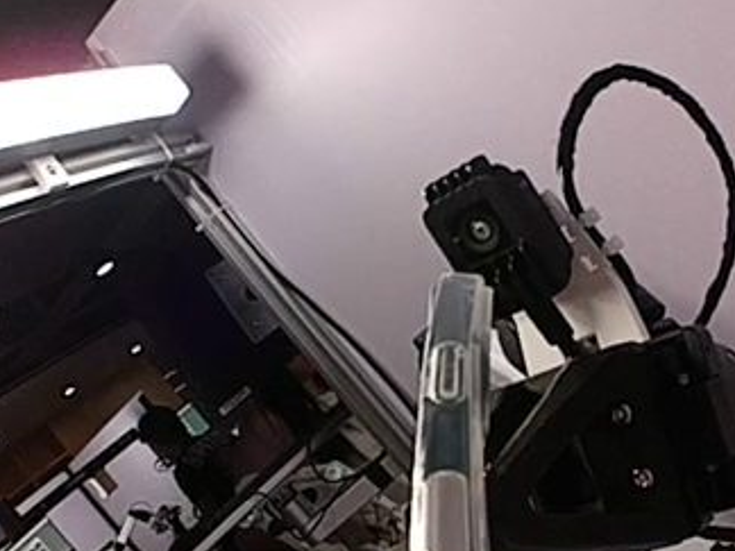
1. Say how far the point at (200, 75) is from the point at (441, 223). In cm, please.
61.9 cm
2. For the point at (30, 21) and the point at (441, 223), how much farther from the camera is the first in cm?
242.3 cm
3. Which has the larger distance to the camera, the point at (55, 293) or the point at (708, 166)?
the point at (55, 293)
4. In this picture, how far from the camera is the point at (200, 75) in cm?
81.8 cm
